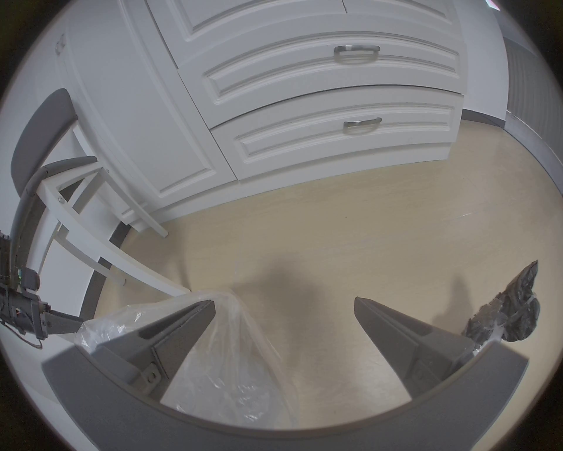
**What's the length of the vector from the spot at pixel (176, 239) to the spot at pixel (414, 160)? Report lengths in m. Just the number.**
0.941

**whats closer to the camera the spot at pixel (312, 340) or the spot at pixel (336, 125)**
spot at pixel (312, 340)

**Compute the depth of the spot at pixel (175, 282) in camera coordinates. Report lengths in m. Just the number.**
0.399

**Compute the depth of the spot at pixel (288, 269) in camera coordinates. Report lengths in m. Just the number.**
0.332

**When you look at this photo, can you tell me which of the two, the spot at pixel (414, 160) or the spot at pixel (176, 239), is positioned farther away from the camera that took it?**
spot at pixel (176, 239)

**distance the spot at pixel (312, 340) and the spot at pixel (336, 125)
Report lengths in m. Just the number.**
0.491

